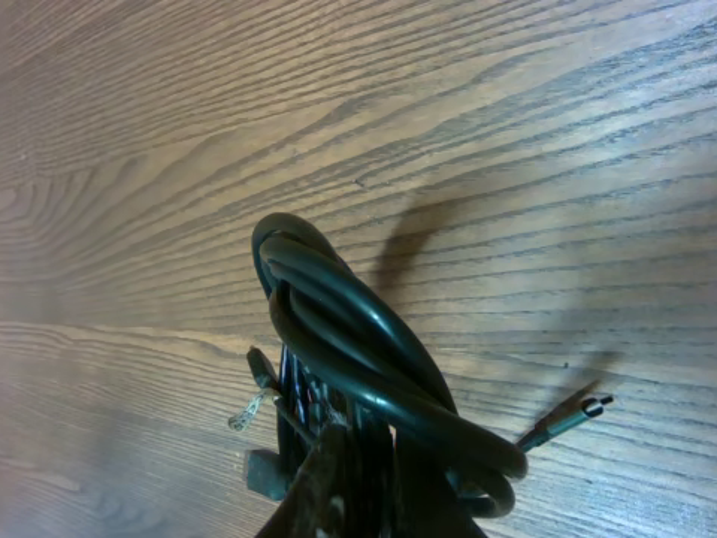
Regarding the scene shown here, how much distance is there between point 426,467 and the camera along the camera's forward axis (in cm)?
7.3

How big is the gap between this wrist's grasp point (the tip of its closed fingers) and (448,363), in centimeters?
13.4

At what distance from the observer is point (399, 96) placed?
21.1cm

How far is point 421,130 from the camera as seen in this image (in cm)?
20.8

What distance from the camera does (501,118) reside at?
0.617 feet

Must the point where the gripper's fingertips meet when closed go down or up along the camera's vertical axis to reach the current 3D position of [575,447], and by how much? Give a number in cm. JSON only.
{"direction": "down", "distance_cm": 4.0}

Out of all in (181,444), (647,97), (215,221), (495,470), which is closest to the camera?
(495,470)

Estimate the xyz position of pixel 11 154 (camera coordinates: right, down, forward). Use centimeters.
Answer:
(-29.5, -9.7, 42.6)

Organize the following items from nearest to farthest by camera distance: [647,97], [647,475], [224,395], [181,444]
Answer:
[647,97] < [647,475] < [224,395] < [181,444]

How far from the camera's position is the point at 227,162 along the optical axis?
27.9cm

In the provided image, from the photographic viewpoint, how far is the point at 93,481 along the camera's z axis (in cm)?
46.5

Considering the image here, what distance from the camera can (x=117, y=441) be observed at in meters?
0.422

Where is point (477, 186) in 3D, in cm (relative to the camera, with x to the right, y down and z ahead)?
(5.0, -3.4, 19.9)

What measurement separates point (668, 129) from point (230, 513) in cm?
35.1

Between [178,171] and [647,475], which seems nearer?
[647,475]

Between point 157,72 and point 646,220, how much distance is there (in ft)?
0.918

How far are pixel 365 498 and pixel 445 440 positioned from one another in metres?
0.016

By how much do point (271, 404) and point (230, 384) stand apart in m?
0.036

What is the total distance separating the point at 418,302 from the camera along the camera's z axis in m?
0.226

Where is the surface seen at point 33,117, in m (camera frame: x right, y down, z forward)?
(-0.255, -0.119, 0.393)

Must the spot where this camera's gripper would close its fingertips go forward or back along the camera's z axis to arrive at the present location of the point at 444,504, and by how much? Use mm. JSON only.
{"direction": "back", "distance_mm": 32}

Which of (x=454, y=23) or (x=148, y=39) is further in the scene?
(x=148, y=39)

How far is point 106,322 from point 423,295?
0.285 meters

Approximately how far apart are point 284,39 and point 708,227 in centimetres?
20.2

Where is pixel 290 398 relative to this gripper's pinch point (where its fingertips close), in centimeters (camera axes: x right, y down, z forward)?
(-3.0, 1.2, 8.2)

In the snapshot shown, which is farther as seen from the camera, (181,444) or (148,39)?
(181,444)

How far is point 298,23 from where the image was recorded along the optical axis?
234 millimetres
